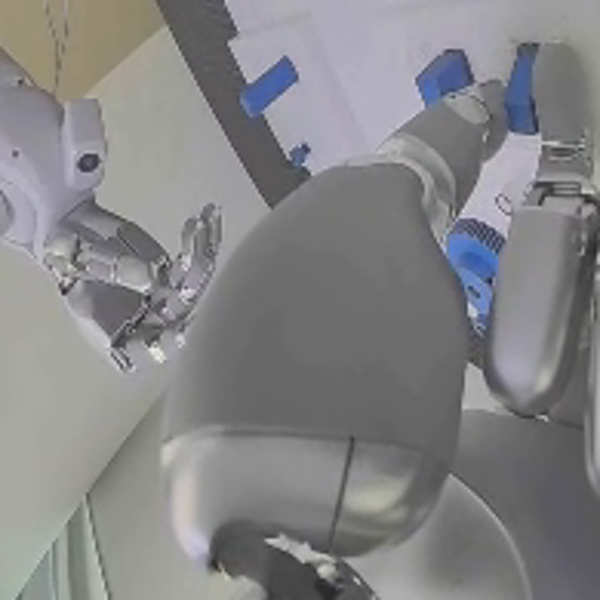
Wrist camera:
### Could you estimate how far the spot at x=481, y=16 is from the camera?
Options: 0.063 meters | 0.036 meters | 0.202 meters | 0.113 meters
0.113 meters

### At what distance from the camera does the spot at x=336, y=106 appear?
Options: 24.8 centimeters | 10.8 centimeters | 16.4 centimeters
24.8 centimeters

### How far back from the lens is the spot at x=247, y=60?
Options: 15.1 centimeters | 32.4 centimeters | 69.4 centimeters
32.4 centimeters

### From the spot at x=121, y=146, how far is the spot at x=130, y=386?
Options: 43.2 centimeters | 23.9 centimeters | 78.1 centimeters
78.1 centimeters

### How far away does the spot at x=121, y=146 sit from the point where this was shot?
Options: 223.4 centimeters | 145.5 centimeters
145.5 centimeters

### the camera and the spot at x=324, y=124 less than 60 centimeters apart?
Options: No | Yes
Yes

